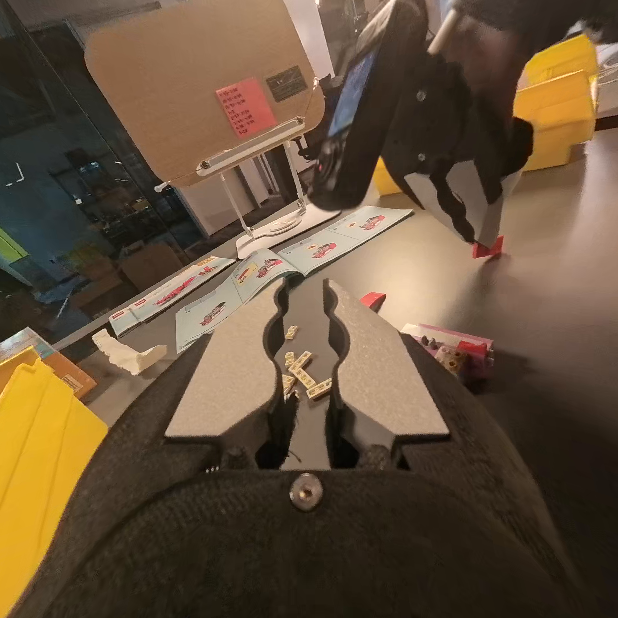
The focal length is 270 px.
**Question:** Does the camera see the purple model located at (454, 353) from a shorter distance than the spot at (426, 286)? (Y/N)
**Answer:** Y

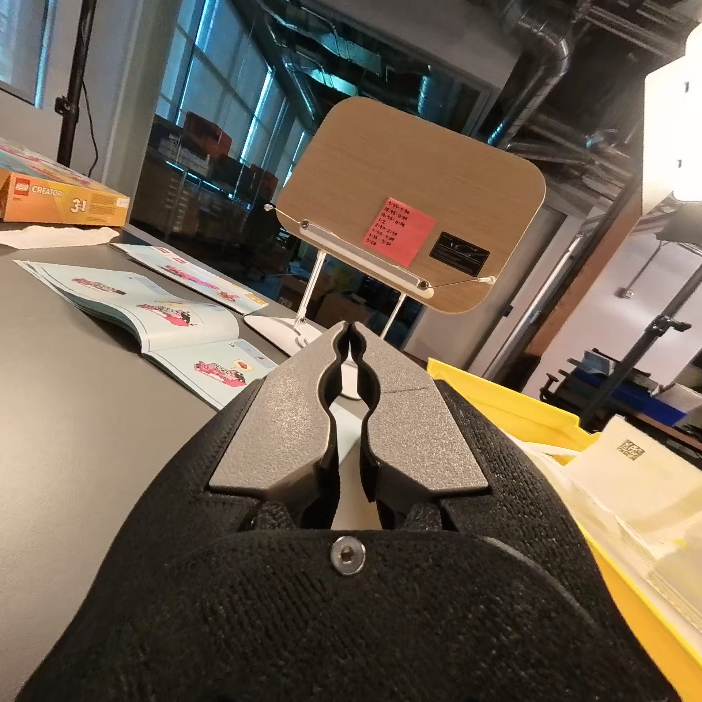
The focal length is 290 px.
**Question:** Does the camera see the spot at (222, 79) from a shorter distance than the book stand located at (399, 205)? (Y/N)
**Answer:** N

